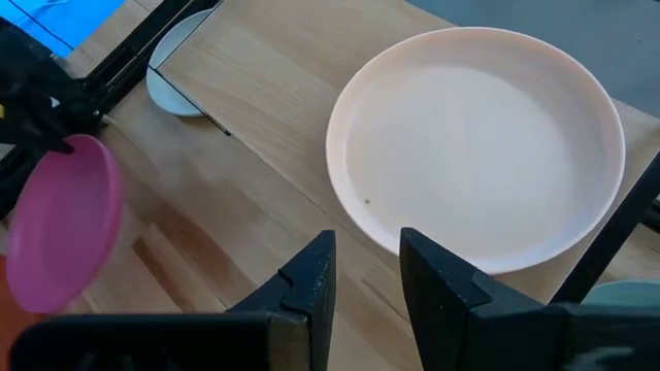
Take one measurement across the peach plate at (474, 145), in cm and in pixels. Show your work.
Real span: about 18.8 cm
Edge pixels: (330, 117), (622, 178)
Apparent span = sqrt((622 - 330)^2 + (178 - 117)^2) = 298 px
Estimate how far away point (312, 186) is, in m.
0.267
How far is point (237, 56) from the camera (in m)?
0.329
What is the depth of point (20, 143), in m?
0.373
